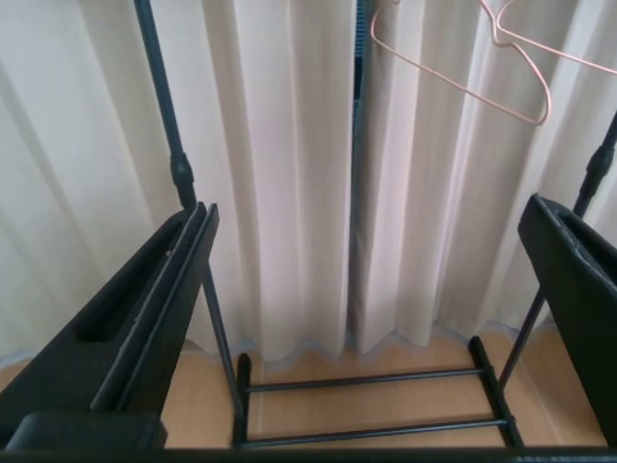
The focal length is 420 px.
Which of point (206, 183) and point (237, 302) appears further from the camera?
point (237, 302)

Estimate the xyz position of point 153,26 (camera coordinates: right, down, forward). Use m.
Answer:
(-0.199, -0.265, 0.553)

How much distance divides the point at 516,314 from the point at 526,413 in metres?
0.310

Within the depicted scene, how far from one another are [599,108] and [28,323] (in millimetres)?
1604

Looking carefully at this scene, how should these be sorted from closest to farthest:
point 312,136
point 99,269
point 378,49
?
1. point 378,49
2. point 312,136
3. point 99,269

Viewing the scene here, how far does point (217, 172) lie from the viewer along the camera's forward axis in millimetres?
950

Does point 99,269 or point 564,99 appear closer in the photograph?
point 564,99

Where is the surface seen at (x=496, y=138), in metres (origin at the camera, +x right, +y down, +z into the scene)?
(0.429, -0.213, 0.932)

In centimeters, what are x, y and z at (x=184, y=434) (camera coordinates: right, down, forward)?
(-34.8, 57.0, 120.2)

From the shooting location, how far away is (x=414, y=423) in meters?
1.187

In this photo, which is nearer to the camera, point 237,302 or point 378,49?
point 378,49

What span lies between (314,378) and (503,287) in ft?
2.192

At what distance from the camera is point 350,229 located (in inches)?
41.80

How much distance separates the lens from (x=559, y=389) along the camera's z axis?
48.65 inches

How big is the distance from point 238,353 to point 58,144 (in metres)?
0.824

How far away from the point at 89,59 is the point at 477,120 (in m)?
0.778

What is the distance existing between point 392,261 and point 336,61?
0.571 metres

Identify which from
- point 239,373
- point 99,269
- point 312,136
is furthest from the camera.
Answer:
point 239,373

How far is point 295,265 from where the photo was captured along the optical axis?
1159 millimetres

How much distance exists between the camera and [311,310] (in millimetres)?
1278

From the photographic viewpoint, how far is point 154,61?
577mm

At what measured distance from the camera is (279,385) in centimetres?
129.2

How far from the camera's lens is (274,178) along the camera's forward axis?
37.53 inches
